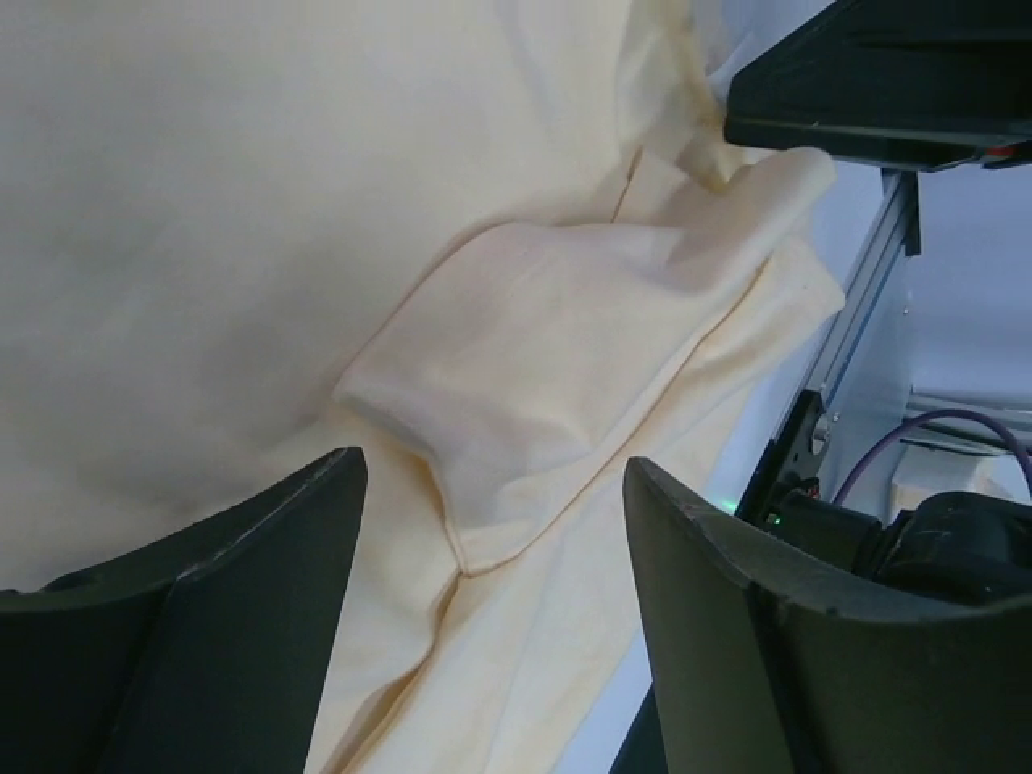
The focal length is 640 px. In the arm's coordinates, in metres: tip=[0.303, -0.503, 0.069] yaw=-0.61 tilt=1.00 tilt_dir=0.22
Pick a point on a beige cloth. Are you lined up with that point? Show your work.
Beige cloth: at (234, 176)
Going straight down, the gripper lands at: (389, 432)
Offset right in the picture ~ -0.037 m
Offset up in the picture ~ 0.065 m
Picture right, in the arm's axes = (cos(yaw), sin(yaw)) = (cos(-0.61), sin(-0.61)) = (0.820, -0.573)
Picture up, in the arm's axes = (-sin(yaw), cos(yaw)) = (0.573, 0.820)
Move = offset right * picture right + offset up * picture up = -0.037 * (0.820, -0.573) + 0.065 * (0.573, 0.820) = (0.007, 0.075) m
New position = tip + move = (0.303, -0.503) + (0.007, 0.075) = (0.310, -0.428) m
Distance to move = sqrt(0.007**2 + 0.075**2) = 0.075 m
Lined up (within 0.02 m)? 0.075 >= 0.02, so no
